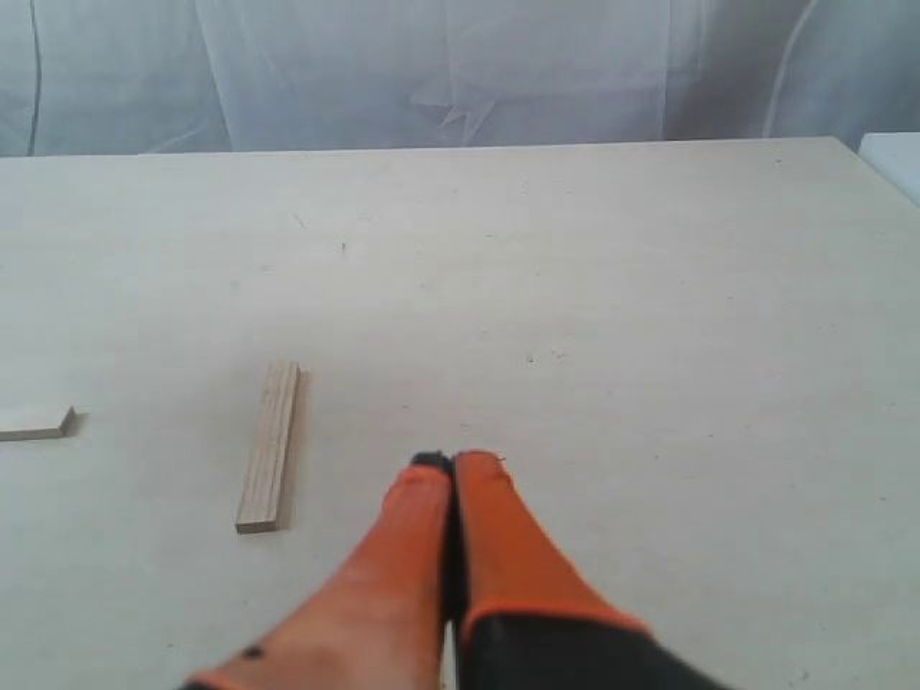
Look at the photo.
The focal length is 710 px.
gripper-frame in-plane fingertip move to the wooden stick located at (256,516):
8.8 cm left and 12.3 cm down
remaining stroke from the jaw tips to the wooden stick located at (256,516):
16.7 cm
